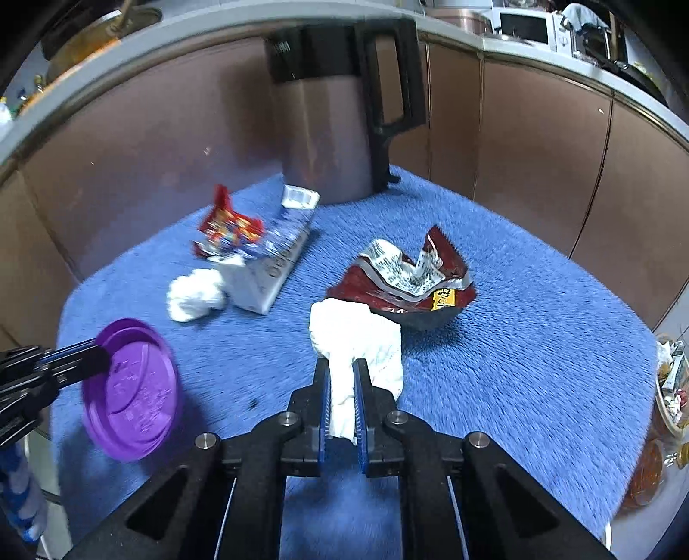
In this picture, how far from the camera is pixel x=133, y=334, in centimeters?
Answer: about 12.3 cm
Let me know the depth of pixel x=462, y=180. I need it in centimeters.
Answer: about 79.5 cm
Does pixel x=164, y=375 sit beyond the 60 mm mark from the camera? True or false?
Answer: true
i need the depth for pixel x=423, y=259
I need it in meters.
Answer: about 0.193 m
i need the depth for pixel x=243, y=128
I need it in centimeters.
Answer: about 34.5 cm
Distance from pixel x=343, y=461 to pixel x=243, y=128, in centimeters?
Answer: about 45.5 cm
